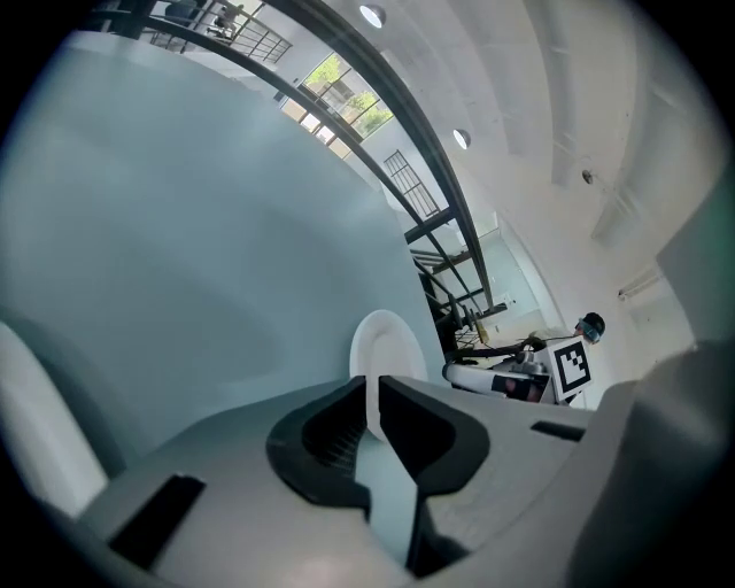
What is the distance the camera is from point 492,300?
2.144 m

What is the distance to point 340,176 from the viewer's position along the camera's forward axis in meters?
0.334

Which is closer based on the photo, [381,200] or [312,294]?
[312,294]

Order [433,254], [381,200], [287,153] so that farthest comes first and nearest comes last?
[433,254], [381,200], [287,153]

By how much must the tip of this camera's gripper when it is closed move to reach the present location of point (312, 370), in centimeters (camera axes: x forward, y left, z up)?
(2.2, 5.4, -1.1)

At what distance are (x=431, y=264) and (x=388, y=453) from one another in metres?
3.939

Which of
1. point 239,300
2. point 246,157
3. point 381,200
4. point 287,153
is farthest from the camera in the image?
point 381,200

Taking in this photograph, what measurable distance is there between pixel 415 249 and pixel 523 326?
12.930ft

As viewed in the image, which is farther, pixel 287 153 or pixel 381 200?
pixel 381 200

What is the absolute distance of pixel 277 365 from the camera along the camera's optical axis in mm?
110

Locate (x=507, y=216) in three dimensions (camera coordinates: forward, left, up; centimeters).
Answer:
(312.7, -309.8, 170.0)

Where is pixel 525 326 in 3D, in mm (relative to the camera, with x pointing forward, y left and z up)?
(3840, -4352, -971)

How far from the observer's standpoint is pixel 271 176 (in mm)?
172

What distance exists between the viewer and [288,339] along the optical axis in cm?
12.6

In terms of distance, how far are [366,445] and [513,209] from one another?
15.706 feet

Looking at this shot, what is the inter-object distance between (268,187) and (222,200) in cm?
6.3

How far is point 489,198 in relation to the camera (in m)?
3.438

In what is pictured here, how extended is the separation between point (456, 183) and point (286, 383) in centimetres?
84.7

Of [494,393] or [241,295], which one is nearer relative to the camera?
[241,295]

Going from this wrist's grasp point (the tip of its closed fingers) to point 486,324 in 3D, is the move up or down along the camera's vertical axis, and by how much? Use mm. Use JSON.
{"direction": "down", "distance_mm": 909}

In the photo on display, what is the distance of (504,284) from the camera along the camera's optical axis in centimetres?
440.9

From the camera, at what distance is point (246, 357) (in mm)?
96

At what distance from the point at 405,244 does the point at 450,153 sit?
242.81 inches

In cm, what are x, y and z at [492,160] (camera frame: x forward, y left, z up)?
(340.1, -328.9, 353.2)

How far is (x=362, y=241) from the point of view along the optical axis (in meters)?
0.288

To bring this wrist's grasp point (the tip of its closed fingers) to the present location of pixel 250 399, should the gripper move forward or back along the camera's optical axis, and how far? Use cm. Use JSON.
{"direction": "back", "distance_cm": 2.3}

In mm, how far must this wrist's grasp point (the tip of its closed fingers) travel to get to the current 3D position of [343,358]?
62
